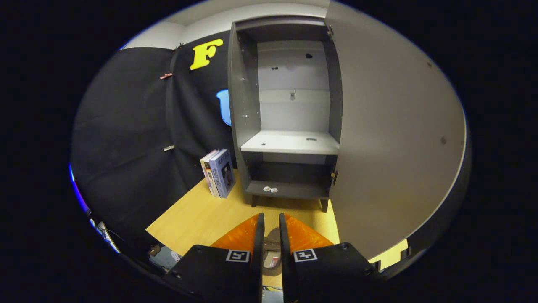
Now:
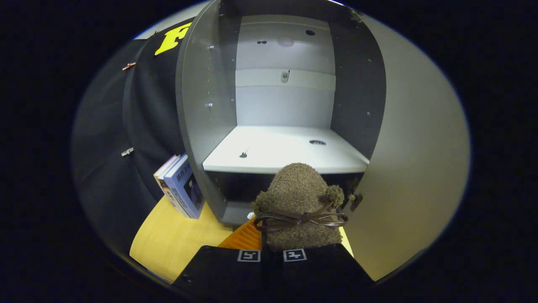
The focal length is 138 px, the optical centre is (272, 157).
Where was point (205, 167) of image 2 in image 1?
[242, 149]
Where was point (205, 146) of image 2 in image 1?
[242, 139]
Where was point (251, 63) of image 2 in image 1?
[268, 86]
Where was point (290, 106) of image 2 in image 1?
[297, 116]
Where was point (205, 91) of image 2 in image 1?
[242, 109]
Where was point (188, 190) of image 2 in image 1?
[223, 174]
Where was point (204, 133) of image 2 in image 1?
[242, 132]
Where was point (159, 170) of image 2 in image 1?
[205, 157]
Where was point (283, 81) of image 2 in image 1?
[291, 99]
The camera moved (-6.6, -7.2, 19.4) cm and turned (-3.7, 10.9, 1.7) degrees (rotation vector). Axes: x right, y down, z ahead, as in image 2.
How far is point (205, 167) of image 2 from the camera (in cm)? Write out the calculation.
Match in image 1: (242, 149)
Lens distortion: too large to triangulate
Estimated depth ≈ 22.4 cm
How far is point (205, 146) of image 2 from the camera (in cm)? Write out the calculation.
Match in image 1: (242, 139)
Lens distortion: too large to triangulate
Estimated depth ≈ 23.5 cm
